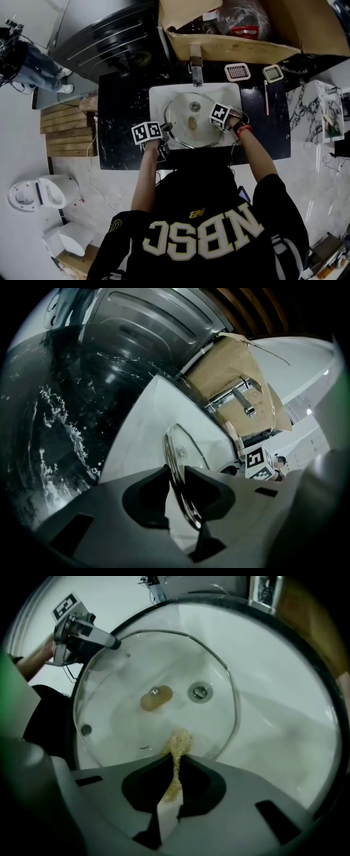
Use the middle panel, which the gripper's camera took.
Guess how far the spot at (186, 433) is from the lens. Its depth is about 33.2 centimetres.
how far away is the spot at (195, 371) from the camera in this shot It's roughly 35.0 centimetres from the lens.
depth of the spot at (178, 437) That's 32.4 centimetres.
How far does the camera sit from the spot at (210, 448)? 38.6 centimetres or so.
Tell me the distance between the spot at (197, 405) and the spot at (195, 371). Around 23.6 centimetres.
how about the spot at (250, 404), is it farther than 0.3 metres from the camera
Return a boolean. false
